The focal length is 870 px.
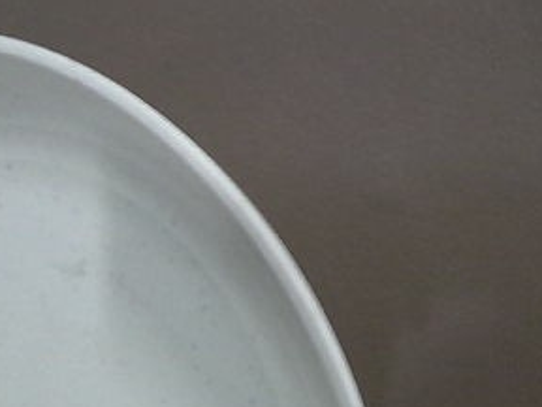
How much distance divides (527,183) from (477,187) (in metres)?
0.014

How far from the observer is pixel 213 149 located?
25.6 cm

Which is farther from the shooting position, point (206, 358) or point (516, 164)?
point (516, 164)

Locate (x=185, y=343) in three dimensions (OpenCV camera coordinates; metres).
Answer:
(-0.019, 0.031, 0.200)

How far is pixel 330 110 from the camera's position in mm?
248

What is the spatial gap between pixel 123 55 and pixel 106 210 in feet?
0.237

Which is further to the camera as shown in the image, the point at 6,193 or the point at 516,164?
the point at 516,164

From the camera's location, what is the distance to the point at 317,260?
252 mm

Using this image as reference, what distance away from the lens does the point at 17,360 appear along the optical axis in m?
0.212

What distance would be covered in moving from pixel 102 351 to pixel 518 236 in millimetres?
115

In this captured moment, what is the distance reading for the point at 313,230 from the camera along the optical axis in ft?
0.826

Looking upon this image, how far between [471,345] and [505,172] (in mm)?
49

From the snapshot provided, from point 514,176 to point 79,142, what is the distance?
0.385ft

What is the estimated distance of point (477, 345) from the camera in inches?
9.64

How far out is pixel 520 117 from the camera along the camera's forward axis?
0.237m

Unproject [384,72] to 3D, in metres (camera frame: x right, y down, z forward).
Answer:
(0.032, -0.037, 0.244)

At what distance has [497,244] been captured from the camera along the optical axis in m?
0.241

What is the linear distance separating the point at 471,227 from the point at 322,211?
4.2 cm

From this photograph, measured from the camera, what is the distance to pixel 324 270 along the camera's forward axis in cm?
25.2

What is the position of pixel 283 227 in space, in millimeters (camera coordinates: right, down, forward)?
(4, 7, 253)
